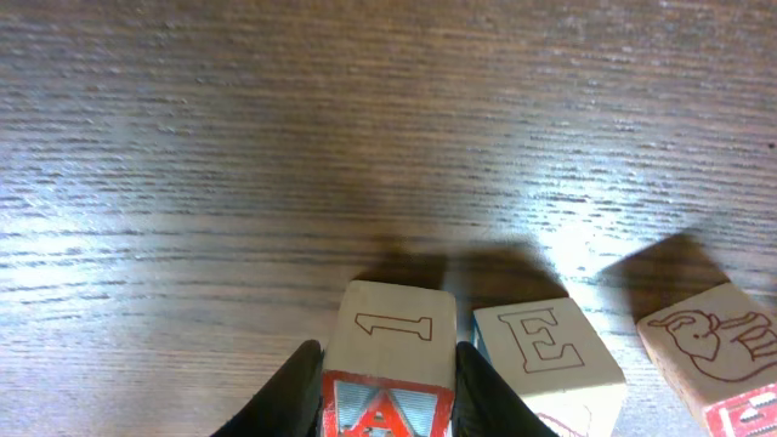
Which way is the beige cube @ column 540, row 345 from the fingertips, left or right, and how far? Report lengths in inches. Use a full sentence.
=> To line the gripper up with the beige cube @ column 540, row 345, it needs to move 1.6 in right.
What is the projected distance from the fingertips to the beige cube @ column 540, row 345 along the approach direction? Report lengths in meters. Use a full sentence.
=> The along-axis distance from the fingertips to the beige cube @ column 540, row 345 works out to 0.006 m.
